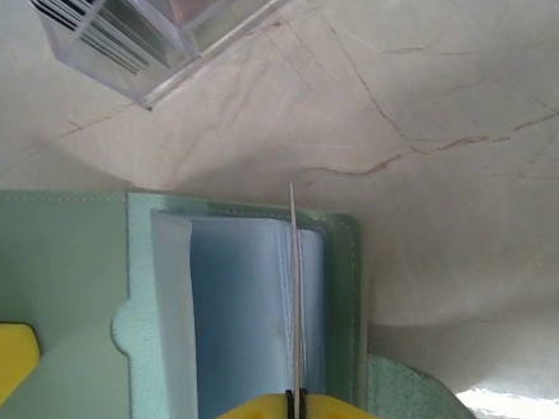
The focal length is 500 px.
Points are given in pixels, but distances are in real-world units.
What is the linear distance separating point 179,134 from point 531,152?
11.2cm

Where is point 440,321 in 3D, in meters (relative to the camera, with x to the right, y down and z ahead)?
(0.045, 0.031, 0.138)

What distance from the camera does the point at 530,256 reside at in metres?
0.12

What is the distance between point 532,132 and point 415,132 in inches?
1.15

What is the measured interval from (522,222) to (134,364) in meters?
0.14

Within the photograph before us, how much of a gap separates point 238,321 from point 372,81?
0.249 ft

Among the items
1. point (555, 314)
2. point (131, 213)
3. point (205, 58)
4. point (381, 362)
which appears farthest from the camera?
point (131, 213)

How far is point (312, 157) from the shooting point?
15.3cm

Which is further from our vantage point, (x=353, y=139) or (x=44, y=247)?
(x=44, y=247)

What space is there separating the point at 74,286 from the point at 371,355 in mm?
115

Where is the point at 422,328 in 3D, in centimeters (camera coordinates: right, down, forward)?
(4.1, 3.4, 14.1)

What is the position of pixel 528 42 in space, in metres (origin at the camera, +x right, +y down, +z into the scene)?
(0.060, -0.040, 0.121)

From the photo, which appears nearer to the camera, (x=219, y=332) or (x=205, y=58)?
(x=219, y=332)

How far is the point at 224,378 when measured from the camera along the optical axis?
138 mm

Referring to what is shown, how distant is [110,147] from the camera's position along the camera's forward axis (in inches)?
7.71

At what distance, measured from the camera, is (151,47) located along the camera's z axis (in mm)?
154

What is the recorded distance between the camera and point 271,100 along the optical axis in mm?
158

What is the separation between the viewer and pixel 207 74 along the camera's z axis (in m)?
0.17

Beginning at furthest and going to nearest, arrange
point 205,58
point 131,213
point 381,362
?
point 131,213 → point 205,58 → point 381,362

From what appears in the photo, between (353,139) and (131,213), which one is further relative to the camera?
(131,213)

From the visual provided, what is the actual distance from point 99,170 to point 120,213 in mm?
21

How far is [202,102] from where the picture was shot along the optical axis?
17.1 cm

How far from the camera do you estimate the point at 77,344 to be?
190mm
